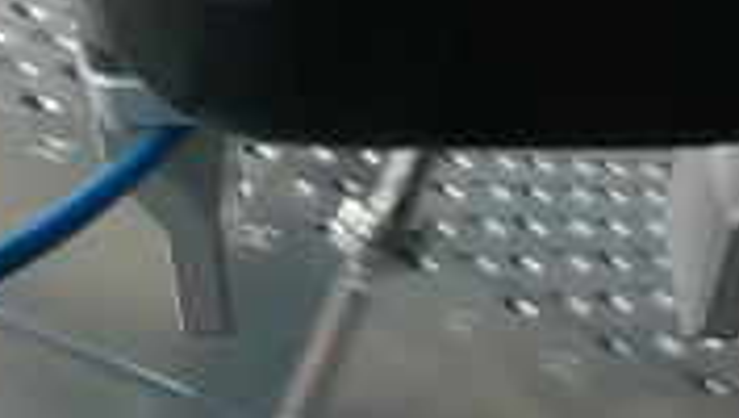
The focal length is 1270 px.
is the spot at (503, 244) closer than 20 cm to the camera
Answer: No.
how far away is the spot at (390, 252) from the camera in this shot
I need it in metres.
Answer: I'd estimate 0.241 m.
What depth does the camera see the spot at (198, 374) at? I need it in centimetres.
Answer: That's 18.3 cm.
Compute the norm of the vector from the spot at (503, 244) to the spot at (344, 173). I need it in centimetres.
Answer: About 3.6 cm, straight-line.
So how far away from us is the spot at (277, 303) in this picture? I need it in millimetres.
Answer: Around 210 mm.
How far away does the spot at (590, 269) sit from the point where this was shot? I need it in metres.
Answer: Close to 0.270 m.
